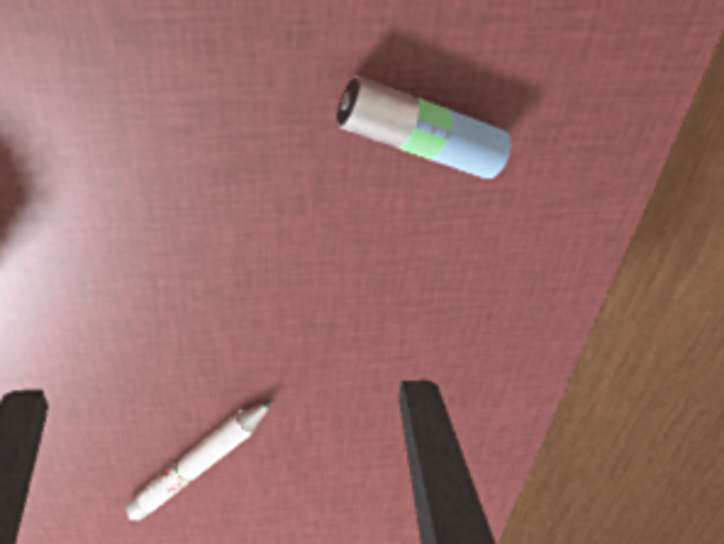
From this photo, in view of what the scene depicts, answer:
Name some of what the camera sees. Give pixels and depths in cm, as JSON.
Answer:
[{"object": "battery", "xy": [422, 128], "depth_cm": 27.0}, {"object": "marker", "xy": [196, 459], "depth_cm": 42.2}]

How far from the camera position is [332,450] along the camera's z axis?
457 mm

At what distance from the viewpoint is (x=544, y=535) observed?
2622 millimetres

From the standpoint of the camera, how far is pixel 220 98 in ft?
0.89

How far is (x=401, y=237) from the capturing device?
33.5 centimetres

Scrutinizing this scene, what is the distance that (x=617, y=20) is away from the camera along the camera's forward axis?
27.2cm

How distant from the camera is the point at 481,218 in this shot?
334mm
